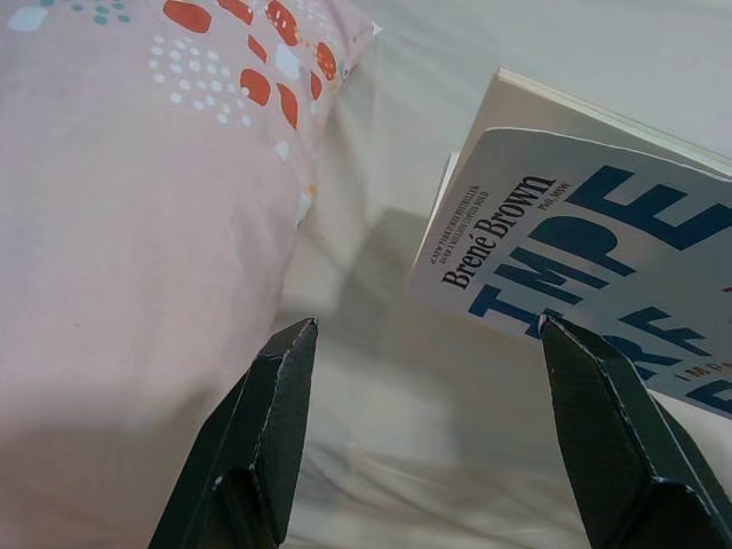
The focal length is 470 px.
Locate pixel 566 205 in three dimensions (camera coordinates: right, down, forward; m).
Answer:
(0.061, -0.021, 0.146)

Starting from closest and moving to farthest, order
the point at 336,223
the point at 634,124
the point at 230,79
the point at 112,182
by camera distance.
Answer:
the point at 634,124 → the point at 112,182 → the point at 230,79 → the point at 336,223

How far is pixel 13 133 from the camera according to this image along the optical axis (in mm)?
194

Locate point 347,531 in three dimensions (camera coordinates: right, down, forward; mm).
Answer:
(-18, 178, 321)

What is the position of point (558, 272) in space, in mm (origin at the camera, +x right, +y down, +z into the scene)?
(70, 0, 177)

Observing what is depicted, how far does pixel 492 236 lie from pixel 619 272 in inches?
1.82

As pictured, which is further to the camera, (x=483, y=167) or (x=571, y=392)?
(x=483, y=167)

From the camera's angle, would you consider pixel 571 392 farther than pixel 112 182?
No

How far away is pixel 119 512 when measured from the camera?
0.176 meters

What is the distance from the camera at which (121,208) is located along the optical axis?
202 millimetres

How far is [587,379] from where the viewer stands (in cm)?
8.7

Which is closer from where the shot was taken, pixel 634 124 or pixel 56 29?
pixel 634 124

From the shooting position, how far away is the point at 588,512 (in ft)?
0.266

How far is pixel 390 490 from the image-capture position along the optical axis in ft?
0.933

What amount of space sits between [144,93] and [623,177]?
22.2cm

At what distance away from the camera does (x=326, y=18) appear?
16.97 inches

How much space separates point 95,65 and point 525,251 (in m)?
0.222

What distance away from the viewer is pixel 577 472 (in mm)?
87

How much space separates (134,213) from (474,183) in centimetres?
14.8

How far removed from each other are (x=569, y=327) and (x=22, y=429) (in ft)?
0.606

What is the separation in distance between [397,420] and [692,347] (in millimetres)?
162

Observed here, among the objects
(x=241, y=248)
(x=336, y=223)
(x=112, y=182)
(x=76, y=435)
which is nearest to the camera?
(x=76, y=435)

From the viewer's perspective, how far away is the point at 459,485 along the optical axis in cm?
28.3
